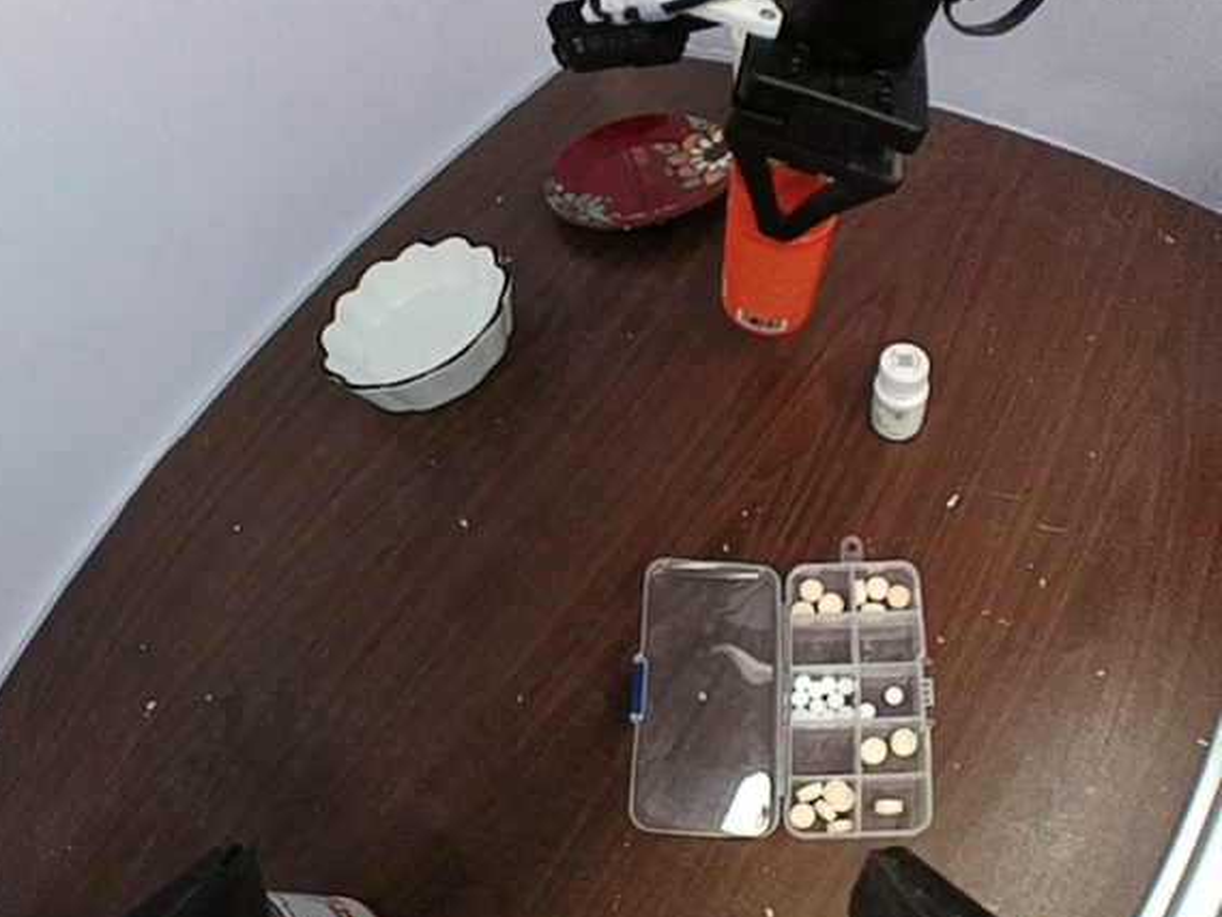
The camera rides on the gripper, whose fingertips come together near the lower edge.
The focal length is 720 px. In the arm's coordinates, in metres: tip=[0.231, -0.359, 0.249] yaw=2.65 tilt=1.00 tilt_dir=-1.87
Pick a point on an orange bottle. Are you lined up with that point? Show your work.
Orange bottle: at (772, 278)
Where the gripper would land if lowered vertically: (705, 910)
Offset right in the image ≈ 0.067 m
Offset up in the image ≈ 0.277 m
Image right, in the arm's axes = (cos(yaw), sin(yaw)) = (cos(2.65), sin(2.65)) = (-0.882, 0.472)
Image up, in the arm's axes = (-sin(yaw), cos(yaw)) = (-0.472, -0.882)
Move = offset right * image right + offset up * image up = 0.067 * (-0.882, 0.472) + 0.277 * (-0.472, -0.882) = (-0.190, -0.213) m
Goal = tip + move = (0.231, -0.359) + (-0.190, -0.213) = (0.041, -0.572) m
Length of the move = sqrt((-0.190)^2 + (-0.213)^2) = 0.285 m
Lined up (within 0.02 m)? 0.285 >= 0.02, so no
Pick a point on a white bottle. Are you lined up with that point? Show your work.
White bottle: at (905, 368)
Where the gripper would land if lowered vertically: (705, 910)
Offset right in the image ≈ 0.128 m
Offset up in the image ≈ 0.236 m
Image right, in the arm's axes = (cos(yaw), sin(yaw)) = (cos(2.65), sin(2.65)) = (-0.882, 0.472)
Image up, in the arm's axes = (-sin(yaw), cos(yaw)) = (-0.472, -0.882)
Move = offset right * image right + offset up * image up = 0.128 * (-0.882, 0.472) + 0.236 * (-0.472, -0.882) = (-0.224, -0.148) m
Goal = tip + move = (0.231, -0.359) + (-0.224, -0.148) = (0.007, -0.507) m
Length of the move = sqrt((-0.224)^2 + (-0.148)^2) = 0.268 m
Lined up (within 0.02 m)? 0.268 >= 0.02, so no
